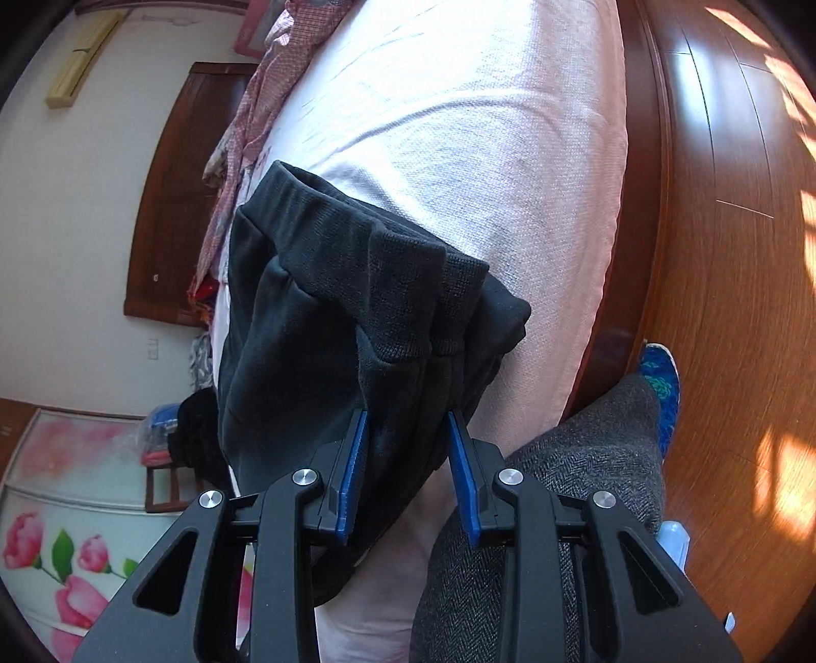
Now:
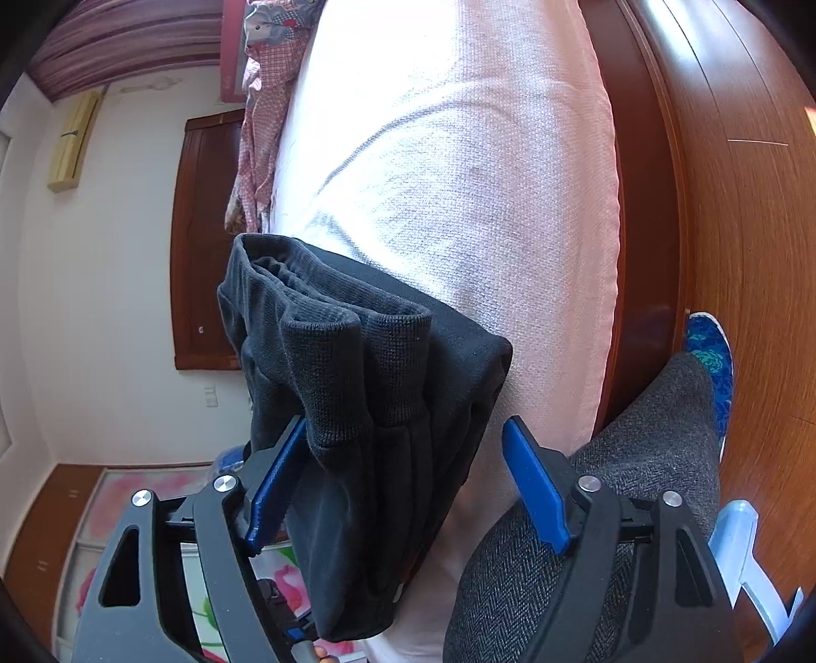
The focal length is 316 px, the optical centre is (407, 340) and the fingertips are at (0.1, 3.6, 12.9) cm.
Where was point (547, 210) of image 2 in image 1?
[568, 211]
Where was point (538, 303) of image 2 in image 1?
[549, 284]
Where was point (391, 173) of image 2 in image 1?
[443, 144]
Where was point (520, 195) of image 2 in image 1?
[552, 193]
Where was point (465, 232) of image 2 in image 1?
[503, 209]
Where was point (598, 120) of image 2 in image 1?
[616, 153]
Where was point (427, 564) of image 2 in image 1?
[396, 527]
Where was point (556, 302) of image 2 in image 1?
[561, 287]
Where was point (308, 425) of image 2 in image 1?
[364, 341]
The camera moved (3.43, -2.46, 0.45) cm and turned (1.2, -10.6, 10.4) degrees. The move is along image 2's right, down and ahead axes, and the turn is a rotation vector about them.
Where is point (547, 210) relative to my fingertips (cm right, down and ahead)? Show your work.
Same point in image 1: (568, 211)
Lens distortion: too large to triangulate
Estimated depth ≈ 12.0 cm
Right of the camera ≈ 6.1 cm
Down from the camera ≈ -5.7 cm
From the fingertips = (right, down, depth) - fingertips = (6.1, -5.7, 12.0) - (0.1, 3.6, 12.9) = (6.0, -9.3, -0.9) cm
Is that point where the fingertips would close? no
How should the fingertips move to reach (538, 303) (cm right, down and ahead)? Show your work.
Same point in image 1: (549, 284)
Lens distortion: small
Corrected for the turn = (549, 284) rotated by (-1.2, 10.6, -10.4) degrees = (612, 252)
Disparity in x = 612 - 538 = 74 px
Pixels from centre = 612 - 407 = 205 px
Depth = (focal length * move right - pixels from centre * move ahead) / disparity = (316 * 3.43 - 205 * 0.45) / 74 = (1083.88 - 92.25) / 74 = 991.63 / 74 = 13.4 cm
Right of the camera ≈ 5.9 cm
Down from the camera ≈ -1.7 cm
From the fingertips = (right, down, depth) - fingertips = (5.9, -1.7, 13.4) - (0.1, 3.6, 12.9) = (5.8, -5.3, 0.5) cm
Is that point where the fingertips would close? no
